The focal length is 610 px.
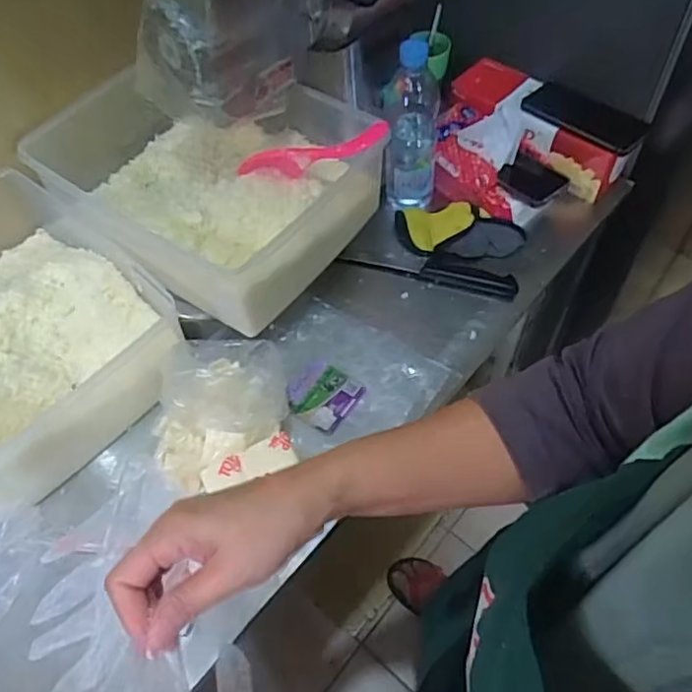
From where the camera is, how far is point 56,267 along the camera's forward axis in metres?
0.77

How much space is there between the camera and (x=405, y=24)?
2.558ft

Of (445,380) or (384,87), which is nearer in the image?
(445,380)

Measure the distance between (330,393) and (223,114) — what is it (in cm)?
33.7

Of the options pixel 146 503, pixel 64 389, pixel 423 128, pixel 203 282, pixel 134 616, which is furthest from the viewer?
pixel 423 128

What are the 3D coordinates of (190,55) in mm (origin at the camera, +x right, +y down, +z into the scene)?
(-156, -291, 600)

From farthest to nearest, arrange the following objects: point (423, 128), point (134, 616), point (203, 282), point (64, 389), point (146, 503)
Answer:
point (423, 128) > point (64, 389) > point (203, 282) > point (146, 503) > point (134, 616)

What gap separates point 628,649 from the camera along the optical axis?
0.23 m

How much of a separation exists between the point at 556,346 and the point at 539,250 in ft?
1.50

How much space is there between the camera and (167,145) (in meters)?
0.86

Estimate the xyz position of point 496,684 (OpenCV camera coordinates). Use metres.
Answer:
(0.060, 0.134, 0.245)

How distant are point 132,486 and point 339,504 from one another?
294mm

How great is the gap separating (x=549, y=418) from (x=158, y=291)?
440 millimetres

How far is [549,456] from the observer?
0.40 meters

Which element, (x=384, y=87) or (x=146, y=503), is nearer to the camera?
(x=146, y=503)

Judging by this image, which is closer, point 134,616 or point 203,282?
point 134,616

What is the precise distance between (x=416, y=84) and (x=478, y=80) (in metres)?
0.28

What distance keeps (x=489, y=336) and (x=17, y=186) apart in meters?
0.64

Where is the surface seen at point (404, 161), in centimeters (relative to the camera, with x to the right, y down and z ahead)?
(7.7, -24.6, 80.9)

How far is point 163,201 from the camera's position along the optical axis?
74.7 centimetres

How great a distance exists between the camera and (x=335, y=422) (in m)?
0.69

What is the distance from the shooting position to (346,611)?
127.5 centimetres

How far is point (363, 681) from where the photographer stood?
118.7cm
